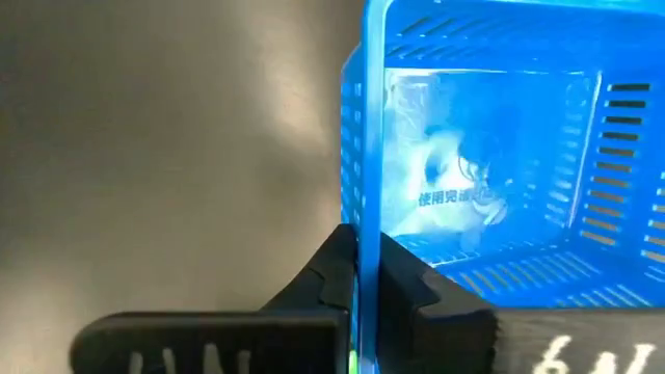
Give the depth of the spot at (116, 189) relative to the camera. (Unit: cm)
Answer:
The camera is 21.0 centimeters from the spot at (116, 189).
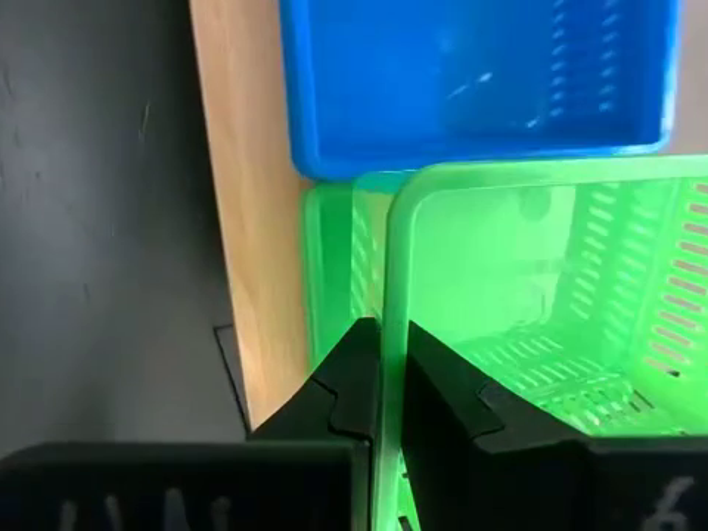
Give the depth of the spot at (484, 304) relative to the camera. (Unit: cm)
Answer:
The camera is 20.6 centimeters from the spot at (484, 304).
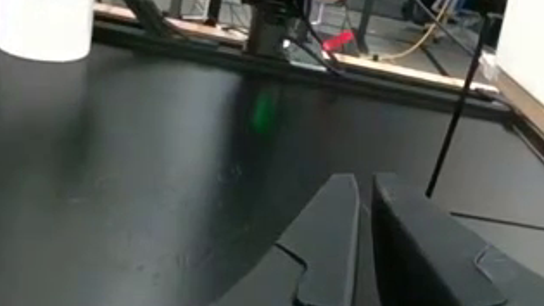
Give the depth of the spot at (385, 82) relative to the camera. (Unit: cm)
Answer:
The camera is 76.4 centimeters from the spot at (385, 82).
